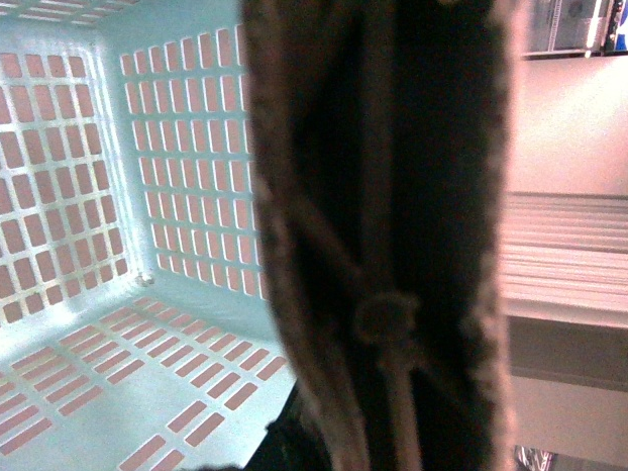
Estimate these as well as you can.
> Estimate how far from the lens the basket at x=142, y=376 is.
about 25.1 cm
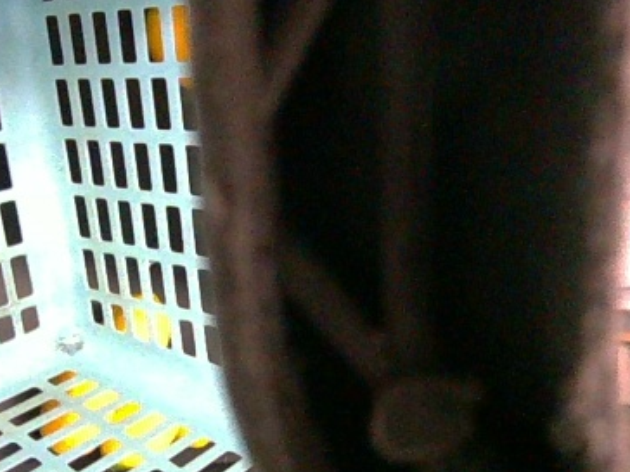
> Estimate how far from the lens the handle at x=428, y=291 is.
about 6.5 cm
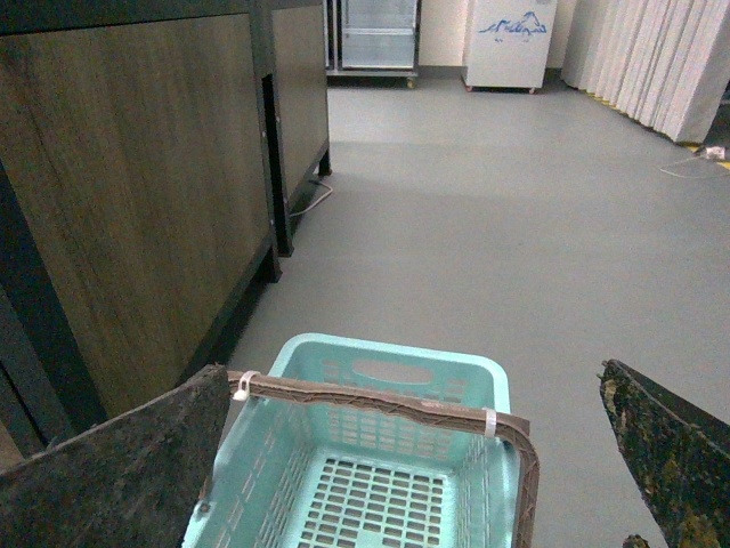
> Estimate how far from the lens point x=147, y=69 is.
about 53.7 cm
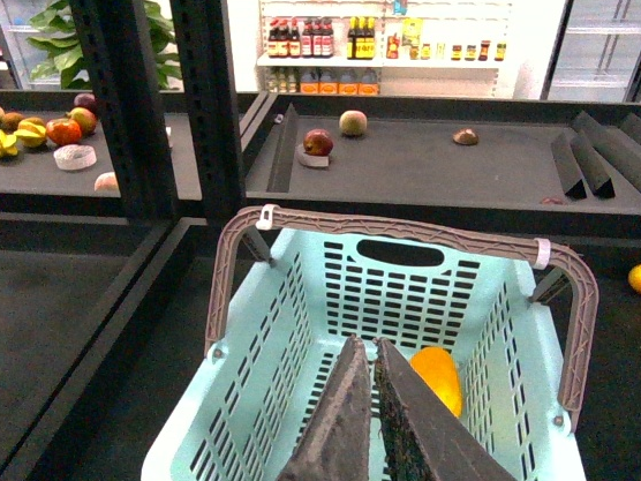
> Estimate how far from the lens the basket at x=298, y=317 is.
about 57.1 cm
